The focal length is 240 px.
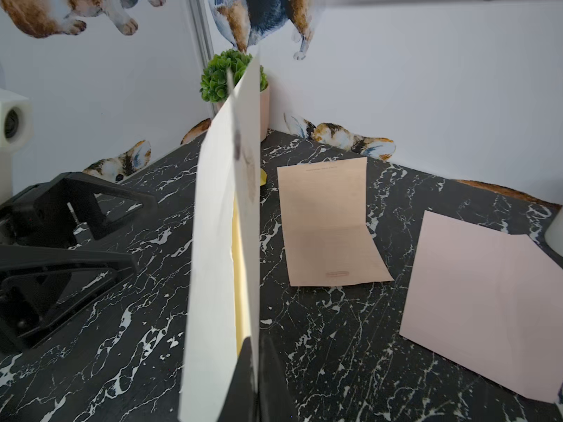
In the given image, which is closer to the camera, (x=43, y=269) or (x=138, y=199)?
(x=43, y=269)

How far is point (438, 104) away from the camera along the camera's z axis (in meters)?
0.45

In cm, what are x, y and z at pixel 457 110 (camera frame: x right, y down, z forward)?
(30.2, -16.3, 44.4)

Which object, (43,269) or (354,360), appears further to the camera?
(354,360)

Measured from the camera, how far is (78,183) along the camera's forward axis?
19.1 centimetres

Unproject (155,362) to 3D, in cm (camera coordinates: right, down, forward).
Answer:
(-15.4, 17.2, 27.2)

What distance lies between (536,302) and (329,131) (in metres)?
0.45

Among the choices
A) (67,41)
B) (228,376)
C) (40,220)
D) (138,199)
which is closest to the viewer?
(228,376)

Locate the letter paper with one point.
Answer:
(237,274)

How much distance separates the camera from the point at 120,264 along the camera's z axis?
0.14 metres

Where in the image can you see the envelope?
(224, 237)

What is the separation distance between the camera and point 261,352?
8.2 cm

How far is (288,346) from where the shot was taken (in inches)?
11.14

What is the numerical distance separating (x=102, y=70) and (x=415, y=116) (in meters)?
0.66

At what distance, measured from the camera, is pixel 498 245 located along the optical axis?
370 millimetres

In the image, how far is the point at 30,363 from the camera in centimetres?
27.0

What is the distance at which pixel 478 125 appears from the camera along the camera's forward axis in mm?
439

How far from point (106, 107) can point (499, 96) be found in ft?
2.49

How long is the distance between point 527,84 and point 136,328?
64.2cm
